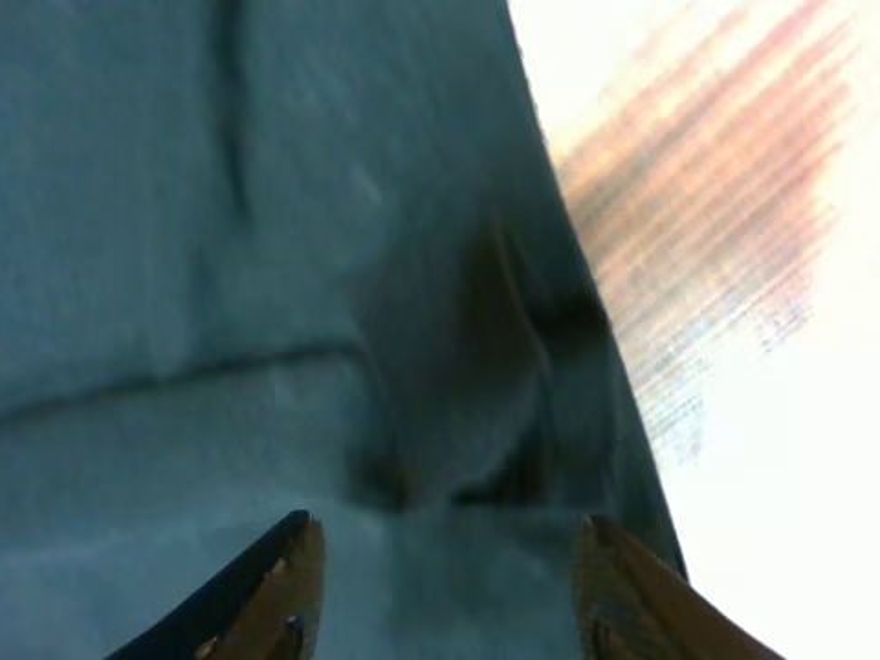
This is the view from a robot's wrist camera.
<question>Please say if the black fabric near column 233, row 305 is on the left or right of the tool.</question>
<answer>left</answer>
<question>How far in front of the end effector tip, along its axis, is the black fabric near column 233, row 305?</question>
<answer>about 0.063 meters</answer>
